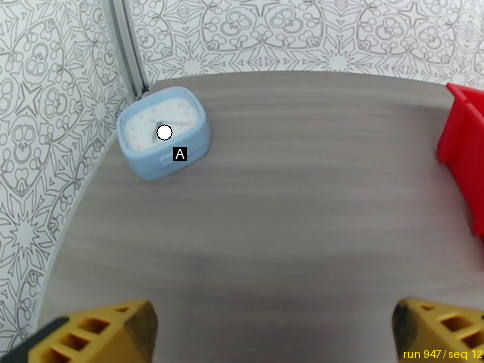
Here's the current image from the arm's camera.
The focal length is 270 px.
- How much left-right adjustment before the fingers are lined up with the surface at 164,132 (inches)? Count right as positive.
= -4.0
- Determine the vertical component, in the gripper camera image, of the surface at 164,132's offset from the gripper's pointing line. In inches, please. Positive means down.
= -0.8
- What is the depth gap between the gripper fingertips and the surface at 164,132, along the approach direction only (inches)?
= 7.3
